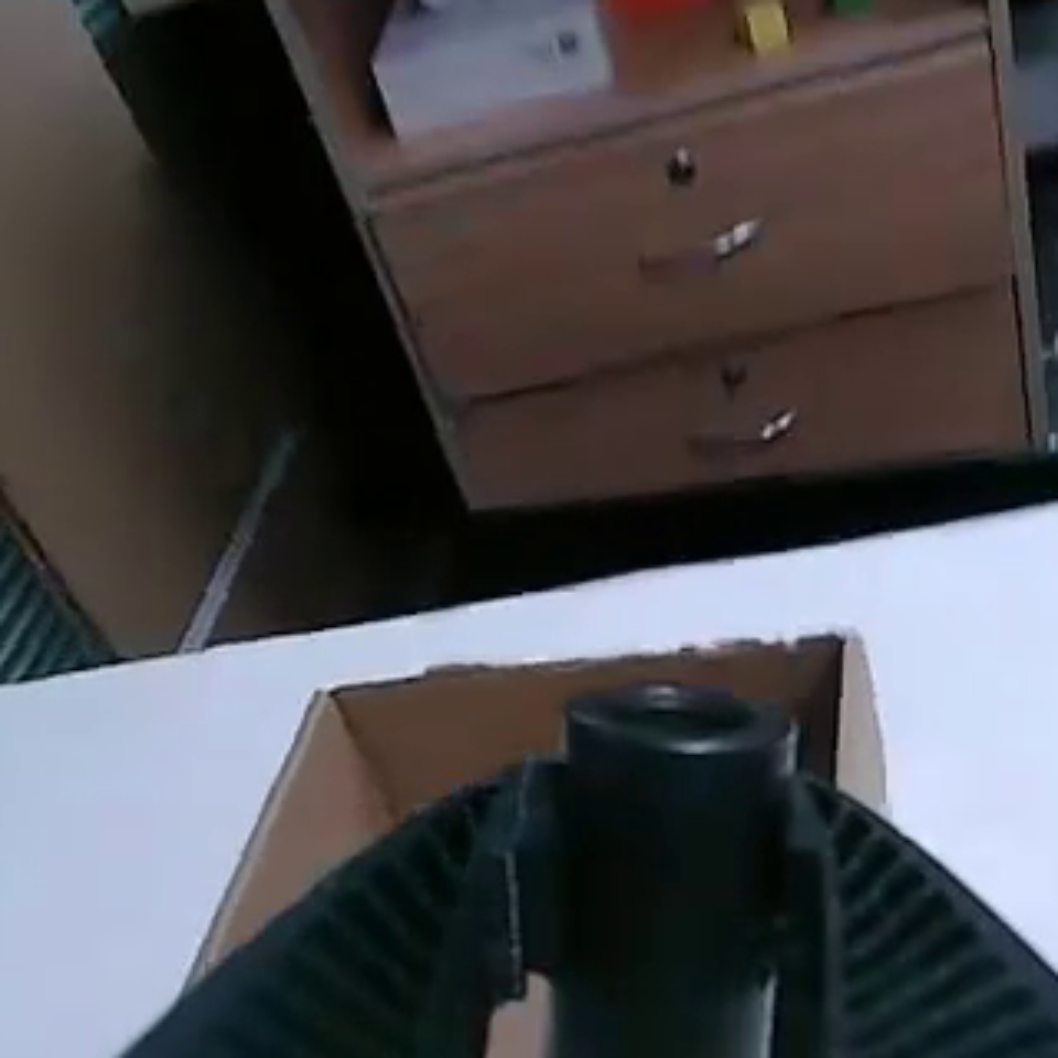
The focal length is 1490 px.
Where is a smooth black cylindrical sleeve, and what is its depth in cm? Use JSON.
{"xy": [666, 940], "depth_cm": 12.6}
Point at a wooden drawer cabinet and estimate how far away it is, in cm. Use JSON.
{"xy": [682, 229], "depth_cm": 99.2}
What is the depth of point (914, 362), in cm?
105.2
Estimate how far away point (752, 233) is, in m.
0.991
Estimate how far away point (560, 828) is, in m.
0.129
